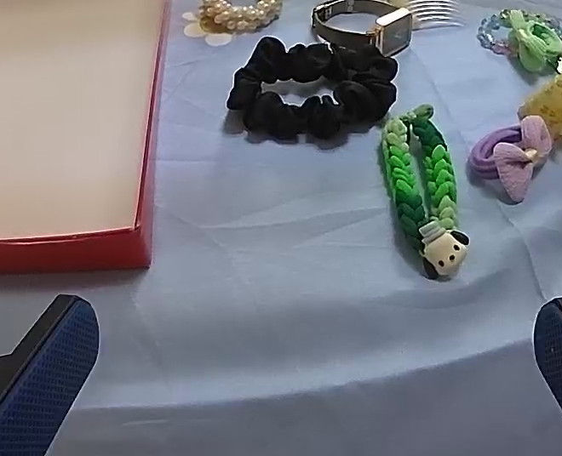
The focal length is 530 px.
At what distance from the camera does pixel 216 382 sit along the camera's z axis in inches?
7.78

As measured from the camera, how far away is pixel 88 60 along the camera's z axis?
12.11 inches

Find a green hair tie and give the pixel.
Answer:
(533, 39)

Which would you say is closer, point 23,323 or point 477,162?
point 23,323

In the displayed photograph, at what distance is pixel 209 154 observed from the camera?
26.4 cm

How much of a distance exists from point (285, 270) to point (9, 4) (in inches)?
12.31

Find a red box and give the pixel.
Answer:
[146,120]

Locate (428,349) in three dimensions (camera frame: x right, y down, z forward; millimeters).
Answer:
(58, 49, 201)

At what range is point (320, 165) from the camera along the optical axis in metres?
0.259

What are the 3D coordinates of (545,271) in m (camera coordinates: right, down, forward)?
(0.116, 0.022, 0.213)

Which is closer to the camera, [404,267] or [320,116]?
[404,267]

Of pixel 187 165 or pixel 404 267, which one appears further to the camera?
pixel 187 165

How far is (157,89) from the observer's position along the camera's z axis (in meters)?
0.270

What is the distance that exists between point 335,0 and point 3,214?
246 millimetres

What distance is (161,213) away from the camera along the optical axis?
244mm

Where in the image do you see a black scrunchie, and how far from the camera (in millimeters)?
[312,99], 261 millimeters

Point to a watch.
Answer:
(367, 19)

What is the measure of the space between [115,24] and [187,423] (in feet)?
0.864

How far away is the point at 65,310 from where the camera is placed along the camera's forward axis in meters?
0.104

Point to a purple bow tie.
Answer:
(516, 154)

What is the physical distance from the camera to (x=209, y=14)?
0.319 m

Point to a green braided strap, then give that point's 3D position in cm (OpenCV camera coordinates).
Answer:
(420, 184), at (6.6, -2.0, 24.4)

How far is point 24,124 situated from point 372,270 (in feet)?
0.693
